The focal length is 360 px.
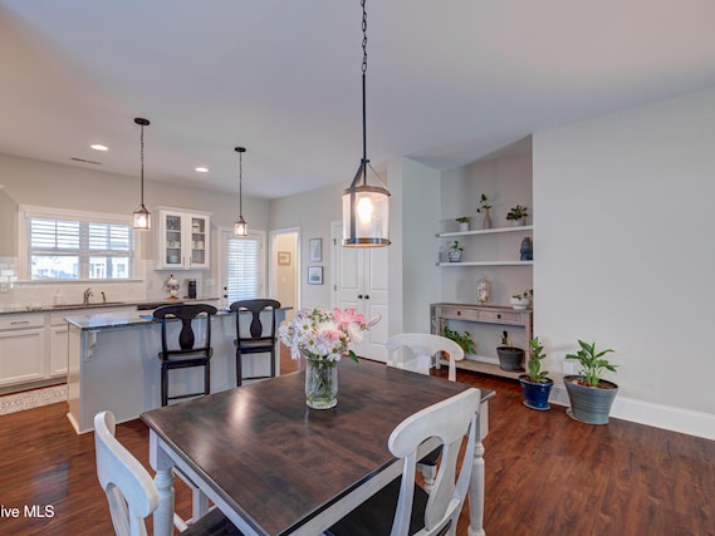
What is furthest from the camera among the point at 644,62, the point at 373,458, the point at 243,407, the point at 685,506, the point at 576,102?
the point at 576,102

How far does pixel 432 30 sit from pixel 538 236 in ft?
7.88

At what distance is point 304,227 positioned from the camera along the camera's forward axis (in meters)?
6.27

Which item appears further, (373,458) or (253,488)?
(373,458)

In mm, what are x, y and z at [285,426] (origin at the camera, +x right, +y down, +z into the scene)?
(-274, 600, 1346)

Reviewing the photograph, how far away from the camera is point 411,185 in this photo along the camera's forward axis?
183 inches

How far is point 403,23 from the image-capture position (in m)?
2.08

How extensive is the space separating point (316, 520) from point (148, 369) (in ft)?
9.38

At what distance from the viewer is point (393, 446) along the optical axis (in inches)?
36.9

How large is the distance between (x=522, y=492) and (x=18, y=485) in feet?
10.1

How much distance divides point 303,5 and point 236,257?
5015 millimetres

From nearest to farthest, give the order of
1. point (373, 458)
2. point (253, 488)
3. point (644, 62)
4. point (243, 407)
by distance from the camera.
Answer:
point (253, 488) → point (373, 458) → point (243, 407) → point (644, 62)

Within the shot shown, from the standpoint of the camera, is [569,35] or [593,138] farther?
[593,138]

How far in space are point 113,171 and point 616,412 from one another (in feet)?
21.3

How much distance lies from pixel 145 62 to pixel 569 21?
2.67m

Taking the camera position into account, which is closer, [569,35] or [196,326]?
[569,35]

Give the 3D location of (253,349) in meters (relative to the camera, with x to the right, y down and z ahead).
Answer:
(-1.00, 0.78, 3.39)

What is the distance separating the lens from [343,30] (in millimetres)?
2115

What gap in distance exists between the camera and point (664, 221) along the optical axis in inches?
124

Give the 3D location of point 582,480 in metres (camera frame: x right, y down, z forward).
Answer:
(1.43, 1.35, 2.35)

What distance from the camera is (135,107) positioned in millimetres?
3001

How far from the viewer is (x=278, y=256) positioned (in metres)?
7.95

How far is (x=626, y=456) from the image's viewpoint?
8.73ft
